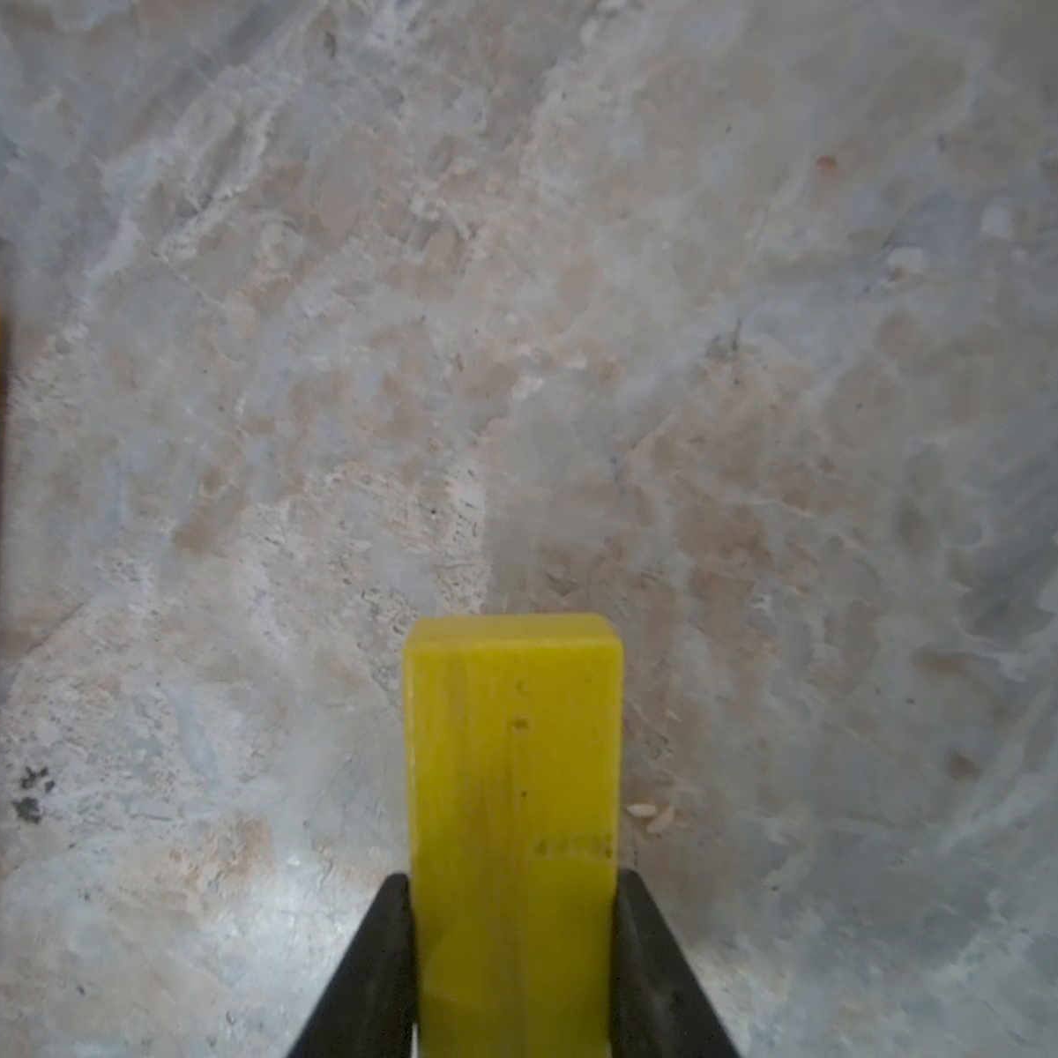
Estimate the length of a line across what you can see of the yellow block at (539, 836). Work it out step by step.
Real size: about 2.8 cm
Edges: (410, 836), (615, 836)
Size in pixels = 615 - 410 = 205 px
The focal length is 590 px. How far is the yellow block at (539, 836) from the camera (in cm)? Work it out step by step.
Depth = focal length * real size / size in pixels = 590 * 2.8 / 205 = 8.1 cm
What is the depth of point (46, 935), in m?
0.123
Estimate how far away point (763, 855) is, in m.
0.110
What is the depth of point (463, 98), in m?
0.113
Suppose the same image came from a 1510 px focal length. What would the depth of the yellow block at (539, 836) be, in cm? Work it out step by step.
Depth = focal length * real size / size in pixels = 1510 * 2.8 / 205 = 20.6 cm
